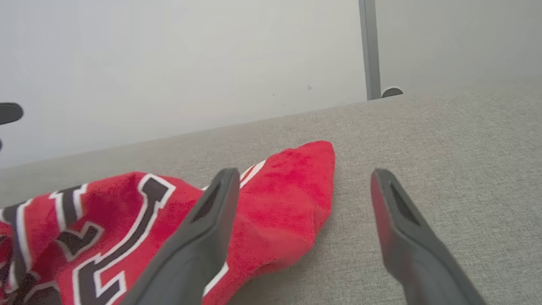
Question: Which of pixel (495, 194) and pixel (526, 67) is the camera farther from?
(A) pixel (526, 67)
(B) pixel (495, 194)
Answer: A

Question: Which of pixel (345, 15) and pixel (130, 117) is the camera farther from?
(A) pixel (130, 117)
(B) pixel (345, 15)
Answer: A

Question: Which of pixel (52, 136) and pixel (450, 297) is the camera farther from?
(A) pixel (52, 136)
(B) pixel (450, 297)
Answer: A

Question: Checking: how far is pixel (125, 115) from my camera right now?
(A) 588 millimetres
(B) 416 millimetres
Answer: A

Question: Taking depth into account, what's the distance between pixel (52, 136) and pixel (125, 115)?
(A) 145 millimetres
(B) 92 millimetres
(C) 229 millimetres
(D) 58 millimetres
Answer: A

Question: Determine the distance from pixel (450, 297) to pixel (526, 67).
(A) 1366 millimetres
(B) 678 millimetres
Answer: B

